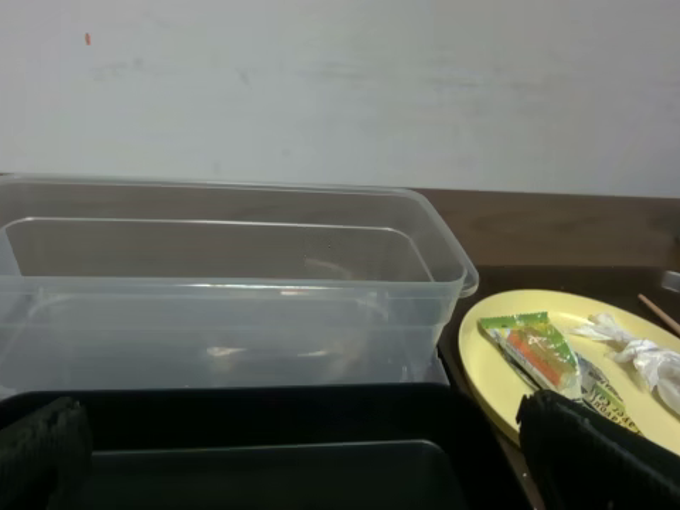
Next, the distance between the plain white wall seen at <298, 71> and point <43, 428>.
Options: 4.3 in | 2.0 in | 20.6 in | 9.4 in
20.6 in

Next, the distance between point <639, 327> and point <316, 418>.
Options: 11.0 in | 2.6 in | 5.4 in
11.0 in

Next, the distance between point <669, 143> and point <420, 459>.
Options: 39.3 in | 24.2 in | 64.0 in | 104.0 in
24.2 in

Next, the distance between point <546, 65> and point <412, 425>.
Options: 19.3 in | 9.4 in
19.3 in

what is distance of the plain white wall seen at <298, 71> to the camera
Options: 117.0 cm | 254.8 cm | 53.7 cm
53.7 cm

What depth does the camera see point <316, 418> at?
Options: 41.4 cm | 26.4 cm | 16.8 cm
26.4 cm

